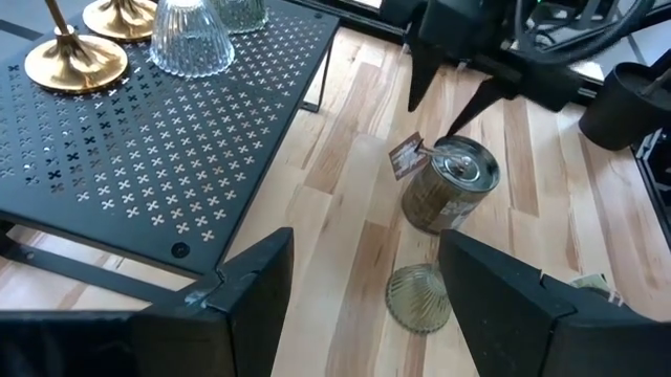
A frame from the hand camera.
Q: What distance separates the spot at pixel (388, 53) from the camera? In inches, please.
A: 24.2 inches
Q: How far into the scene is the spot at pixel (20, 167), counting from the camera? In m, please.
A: 0.205 meters
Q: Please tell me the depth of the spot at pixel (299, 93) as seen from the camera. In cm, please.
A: 29.6 centimeters
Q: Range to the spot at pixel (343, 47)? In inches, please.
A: 23.6 inches
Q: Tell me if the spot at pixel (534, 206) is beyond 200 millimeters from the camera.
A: yes
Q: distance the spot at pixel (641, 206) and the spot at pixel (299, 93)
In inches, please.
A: 21.4 inches
